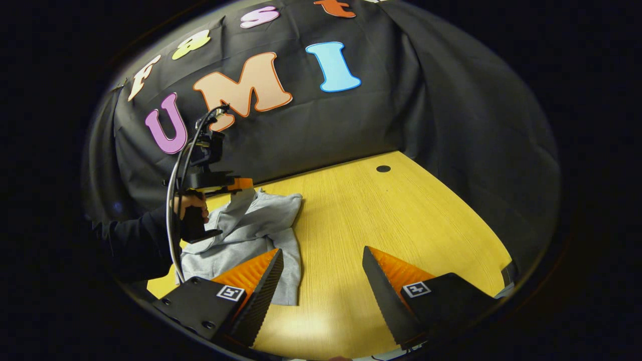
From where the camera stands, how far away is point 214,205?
0.68 meters

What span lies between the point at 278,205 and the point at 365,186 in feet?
0.98

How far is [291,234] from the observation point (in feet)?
1.27

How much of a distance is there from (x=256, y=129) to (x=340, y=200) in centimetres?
47.1

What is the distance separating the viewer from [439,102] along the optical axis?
0.52 meters

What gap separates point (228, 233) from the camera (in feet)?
1.39

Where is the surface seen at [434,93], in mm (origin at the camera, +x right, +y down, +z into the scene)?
(552, -510, 517)

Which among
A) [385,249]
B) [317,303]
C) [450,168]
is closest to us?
[317,303]

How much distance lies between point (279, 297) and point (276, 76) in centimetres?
79.6

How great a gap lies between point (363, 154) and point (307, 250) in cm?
54.0

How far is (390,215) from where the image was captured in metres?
0.38

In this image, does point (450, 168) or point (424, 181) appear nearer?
point (424, 181)

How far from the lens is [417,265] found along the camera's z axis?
235mm

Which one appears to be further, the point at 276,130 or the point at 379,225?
the point at 276,130

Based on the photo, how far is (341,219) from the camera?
1.372 feet

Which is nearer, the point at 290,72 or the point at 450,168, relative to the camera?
the point at 290,72

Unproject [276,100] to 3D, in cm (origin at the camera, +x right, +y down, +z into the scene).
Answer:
(-18.2, -38.3, 54.8)

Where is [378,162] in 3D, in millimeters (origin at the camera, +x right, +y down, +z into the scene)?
(245, -106, 652)

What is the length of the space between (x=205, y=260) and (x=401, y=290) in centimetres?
50.7

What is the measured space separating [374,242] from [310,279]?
0.17 metres

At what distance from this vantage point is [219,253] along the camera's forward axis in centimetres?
36.4

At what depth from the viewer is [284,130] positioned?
62.1 centimetres

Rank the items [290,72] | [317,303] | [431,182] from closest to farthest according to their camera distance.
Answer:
[317,303], [431,182], [290,72]
